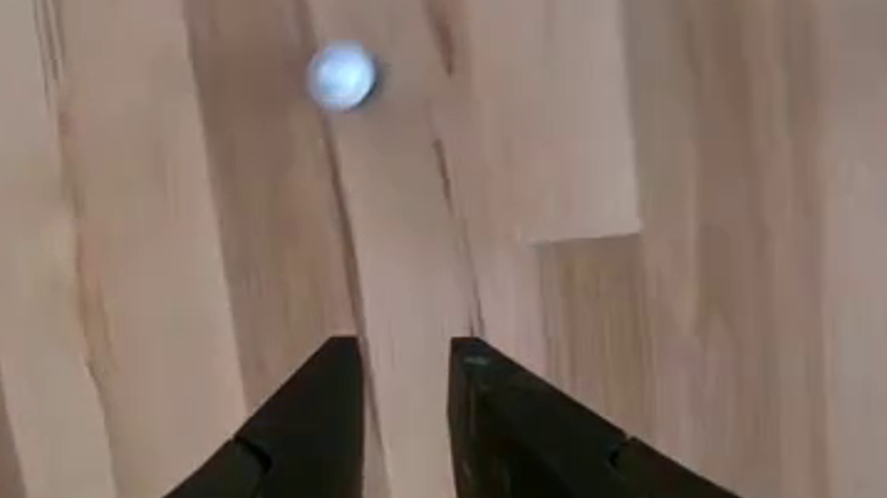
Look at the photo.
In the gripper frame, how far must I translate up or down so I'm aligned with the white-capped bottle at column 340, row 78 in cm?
Up by 1.9 cm.
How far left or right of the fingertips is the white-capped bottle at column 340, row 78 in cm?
Left by 0.9 cm.
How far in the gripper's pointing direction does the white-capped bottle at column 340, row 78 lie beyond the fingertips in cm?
11.5 cm.
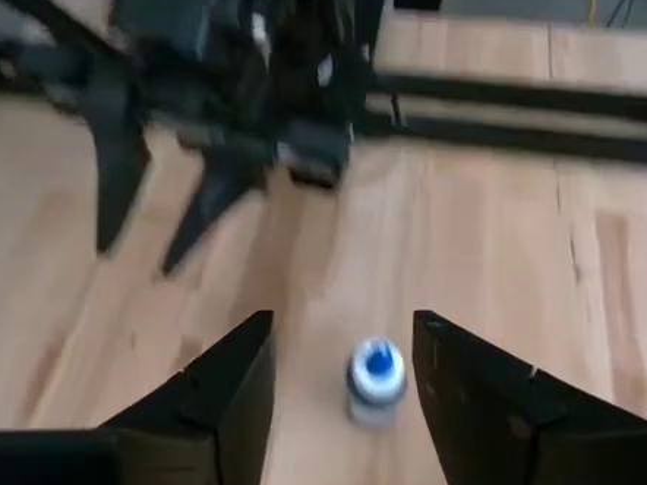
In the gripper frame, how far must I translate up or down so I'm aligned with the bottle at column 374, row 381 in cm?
Down by 9.4 cm.
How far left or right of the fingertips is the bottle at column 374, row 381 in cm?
Right by 2.6 cm.
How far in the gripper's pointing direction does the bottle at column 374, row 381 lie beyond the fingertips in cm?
10.8 cm.
